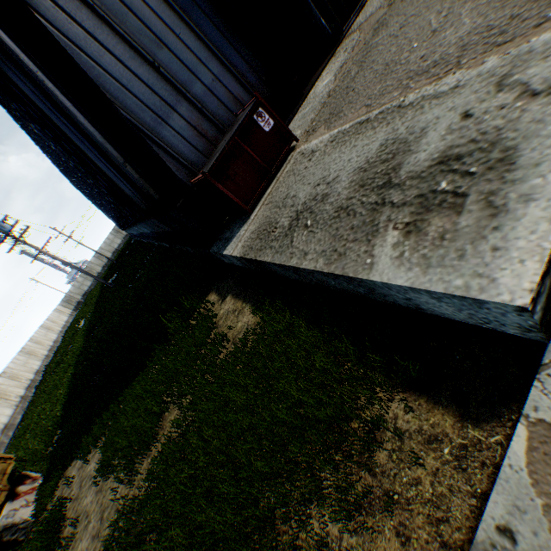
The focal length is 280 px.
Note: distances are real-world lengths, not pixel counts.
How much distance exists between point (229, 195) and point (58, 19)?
14.4 ft

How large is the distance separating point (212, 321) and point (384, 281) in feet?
14.0

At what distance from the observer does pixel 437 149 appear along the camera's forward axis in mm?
2619

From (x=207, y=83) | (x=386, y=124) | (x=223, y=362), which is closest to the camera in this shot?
(x=386, y=124)

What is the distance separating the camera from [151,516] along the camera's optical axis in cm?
373

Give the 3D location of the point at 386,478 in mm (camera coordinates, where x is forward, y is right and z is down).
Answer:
(2135, 864, 1571)

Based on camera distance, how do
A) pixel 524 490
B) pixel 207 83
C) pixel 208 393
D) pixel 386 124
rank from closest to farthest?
1. pixel 524 490
2. pixel 386 124
3. pixel 208 393
4. pixel 207 83

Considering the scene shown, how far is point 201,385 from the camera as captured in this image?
4.68 m

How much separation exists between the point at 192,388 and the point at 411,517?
4.00 meters

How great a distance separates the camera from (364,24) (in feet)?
22.7

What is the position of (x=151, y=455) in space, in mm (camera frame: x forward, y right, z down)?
(4969, -2244, 3237)

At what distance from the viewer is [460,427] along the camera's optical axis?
197cm

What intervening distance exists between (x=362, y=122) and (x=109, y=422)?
29.5 feet

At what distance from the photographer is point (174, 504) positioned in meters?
3.42

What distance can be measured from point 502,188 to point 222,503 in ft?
12.6

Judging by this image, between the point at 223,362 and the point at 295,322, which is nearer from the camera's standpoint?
the point at 295,322

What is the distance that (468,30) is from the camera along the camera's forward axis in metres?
3.29

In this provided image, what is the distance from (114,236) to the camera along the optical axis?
61.1 m

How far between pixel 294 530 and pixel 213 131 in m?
7.26

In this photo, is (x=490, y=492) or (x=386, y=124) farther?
(x=386, y=124)

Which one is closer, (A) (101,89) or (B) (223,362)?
(B) (223,362)

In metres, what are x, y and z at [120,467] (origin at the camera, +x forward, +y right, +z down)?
(5.19, -2.93, 3.62)

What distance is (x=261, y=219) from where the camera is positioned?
5.12 meters
